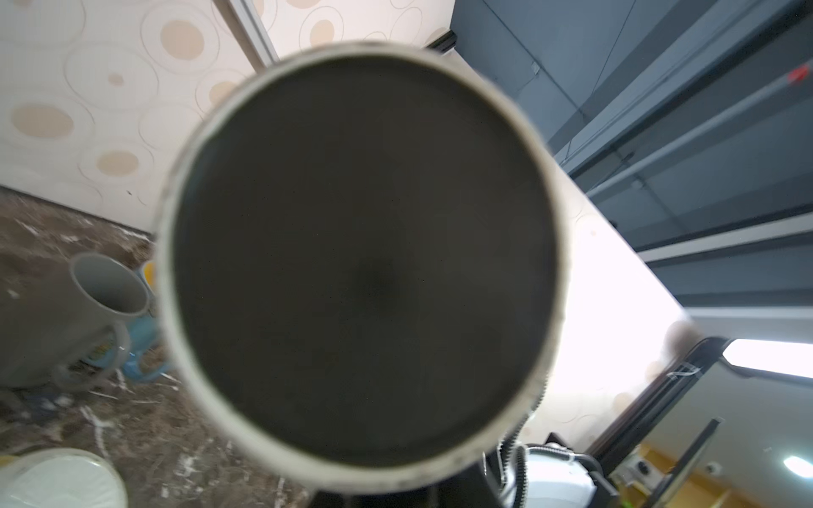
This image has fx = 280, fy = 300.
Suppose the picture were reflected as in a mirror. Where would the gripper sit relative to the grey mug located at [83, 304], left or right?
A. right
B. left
B.
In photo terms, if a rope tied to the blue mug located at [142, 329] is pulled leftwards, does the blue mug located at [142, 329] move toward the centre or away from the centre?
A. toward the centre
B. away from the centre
B.
